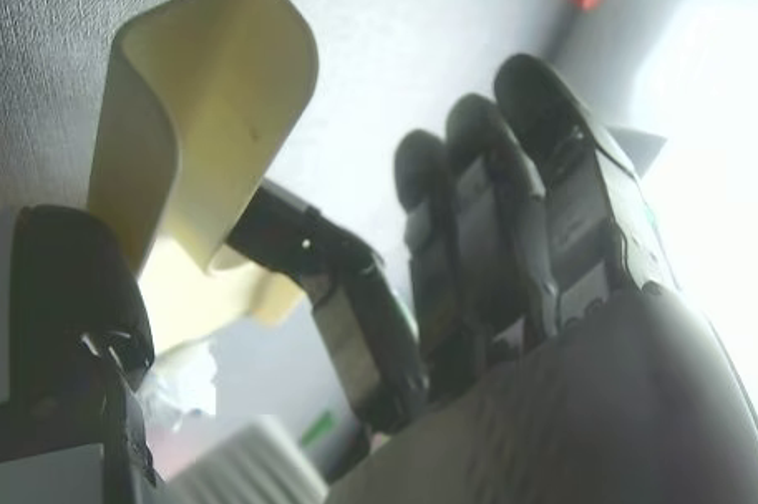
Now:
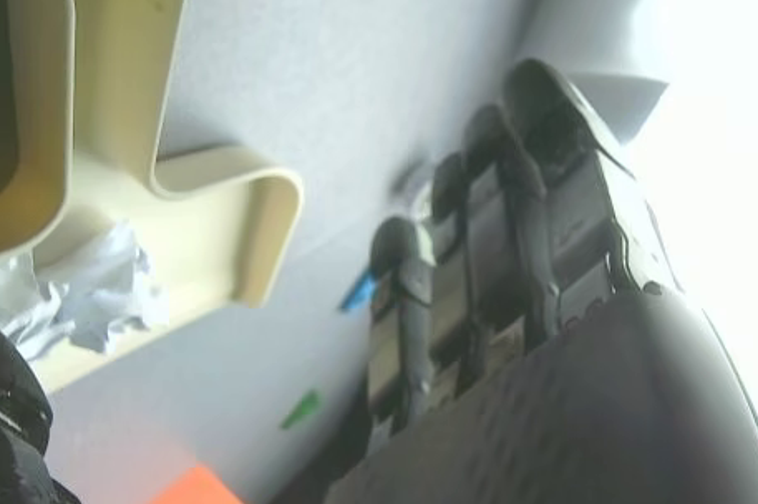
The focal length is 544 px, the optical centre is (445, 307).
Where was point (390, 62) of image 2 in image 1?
[425, 118]
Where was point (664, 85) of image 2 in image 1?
[663, 140]
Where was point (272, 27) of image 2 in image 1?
[336, 95]
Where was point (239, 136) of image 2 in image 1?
[299, 182]
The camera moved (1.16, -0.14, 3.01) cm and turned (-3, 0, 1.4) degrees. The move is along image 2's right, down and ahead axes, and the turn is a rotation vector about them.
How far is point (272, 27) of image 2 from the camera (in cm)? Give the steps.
Same point in image 1: (336, 95)
Lens distortion: small
With the camera's turn undone = (336, 95) rotated by (3, 0, -1.4) degrees = (328, 64)
Parallax in x = 328 - 272 = 56 px
Pixels from centre = 328 - 445 = -117 px
Depth = (focal length * move right - pixels from centre * move ahead) / parallax = (544 * 1.16 - (-117) * 3.01) / 56 = (631.04 - (-352.17)) / 56 = 983.21 / 56 = 17.6 cm
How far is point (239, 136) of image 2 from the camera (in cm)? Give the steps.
Same point in image 1: (299, 182)
Lens distortion: small
With the camera's turn undone = (299, 182) rotated by (3, 0, -1.4) degrees = (294, 155)
Parallax in x = 294 - 239 = 55 px
Pixels from centre = 294 - 445 = -151 px
Depth = (focal length * move right - pixels from centre * move ahead) / parallax = (544 * 1.16 - (-151) * 3.01) / 55 = (631.04 - (-454.51)) / 55 = 1085.55 / 55 = 19.7 cm
